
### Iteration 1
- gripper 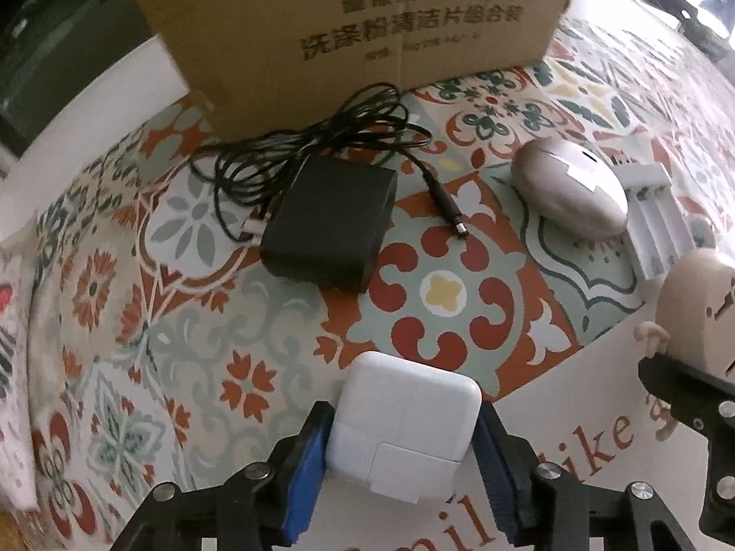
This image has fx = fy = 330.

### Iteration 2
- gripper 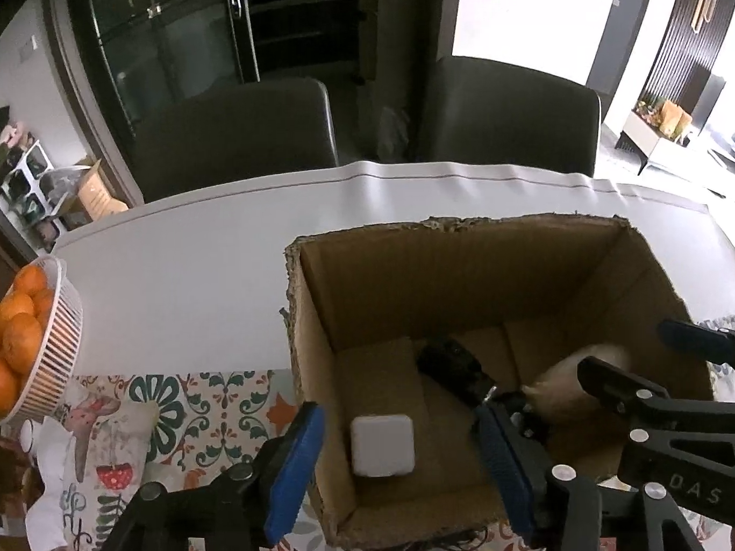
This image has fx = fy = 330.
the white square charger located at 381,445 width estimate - 1.8 inches
